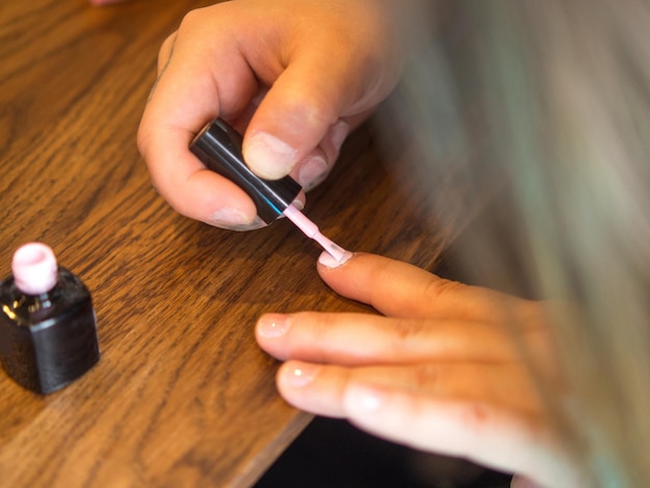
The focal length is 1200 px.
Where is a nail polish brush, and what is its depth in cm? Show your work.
Location: (256, 187)
Endpoints: (200, 131), (344, 260)
Apparent span = √((344 − 200)² + (260 − 131)²) = 193 px
True span ≈ 5.8 cm
Distance from the camera = focal length × true span / apparent span = 1200 × 5.8 / 193 = 36.1 cm
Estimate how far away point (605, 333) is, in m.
0.274
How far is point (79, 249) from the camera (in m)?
0.376
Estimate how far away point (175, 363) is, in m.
0.342
